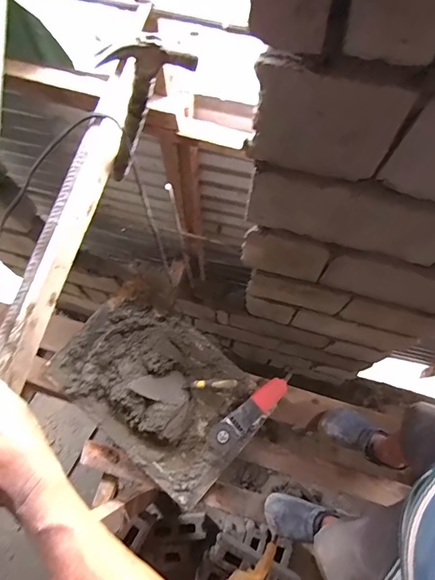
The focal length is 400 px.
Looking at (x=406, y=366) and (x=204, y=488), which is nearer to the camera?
(x=204, y=488)

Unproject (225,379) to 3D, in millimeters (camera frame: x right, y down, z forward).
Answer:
(26, 272, 1198)

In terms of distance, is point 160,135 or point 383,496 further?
point 383,496

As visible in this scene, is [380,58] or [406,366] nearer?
[380,58]

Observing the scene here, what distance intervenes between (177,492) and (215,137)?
98.8 cm

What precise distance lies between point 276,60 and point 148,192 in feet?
2.729

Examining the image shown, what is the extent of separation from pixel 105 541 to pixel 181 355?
0.903 metres

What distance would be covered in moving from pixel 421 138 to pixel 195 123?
0.475 metres

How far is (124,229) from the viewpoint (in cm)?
163.9

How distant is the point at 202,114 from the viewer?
0.940 m

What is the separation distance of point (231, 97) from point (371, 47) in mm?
436

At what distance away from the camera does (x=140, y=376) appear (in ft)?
3.862

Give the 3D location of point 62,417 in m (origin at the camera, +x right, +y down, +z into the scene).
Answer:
(-0.857, 0.703, 2.190)

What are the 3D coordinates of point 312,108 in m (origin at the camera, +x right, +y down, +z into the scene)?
(0.130, -0.250, 0.546)

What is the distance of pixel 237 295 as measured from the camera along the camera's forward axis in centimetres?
149.8

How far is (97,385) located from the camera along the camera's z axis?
120.3 centimetres

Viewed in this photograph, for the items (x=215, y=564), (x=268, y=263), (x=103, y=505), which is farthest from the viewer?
(x=215, y=564)

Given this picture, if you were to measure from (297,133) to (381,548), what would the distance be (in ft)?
2.219

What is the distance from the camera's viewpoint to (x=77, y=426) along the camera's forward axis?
7.196 feet

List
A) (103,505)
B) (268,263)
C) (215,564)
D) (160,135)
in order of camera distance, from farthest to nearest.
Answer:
(215,564)
(103,505)
(268,263)
(160,135)

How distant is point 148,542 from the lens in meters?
2.044

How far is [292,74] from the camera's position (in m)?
0.503

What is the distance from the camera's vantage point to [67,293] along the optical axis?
80.06 inches
